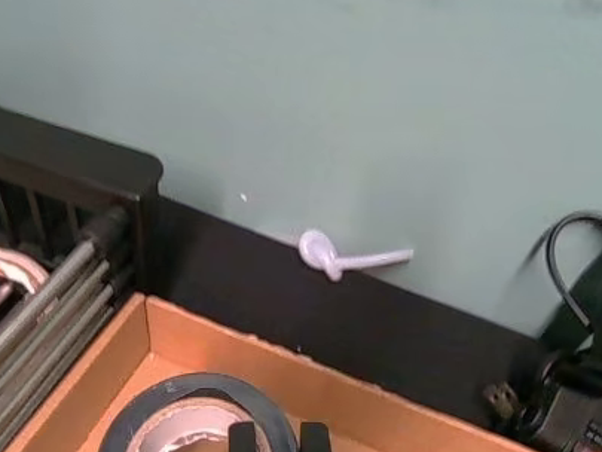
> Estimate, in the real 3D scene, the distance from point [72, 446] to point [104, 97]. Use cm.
About 21.0 cm.
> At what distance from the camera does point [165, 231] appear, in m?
About 0.363 m.
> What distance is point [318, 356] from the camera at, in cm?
About 30.4 cm.
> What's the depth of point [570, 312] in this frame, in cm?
About 31.1 cm.
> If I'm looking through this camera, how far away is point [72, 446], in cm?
About 24.0 cm.
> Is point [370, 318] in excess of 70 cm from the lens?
Nope.
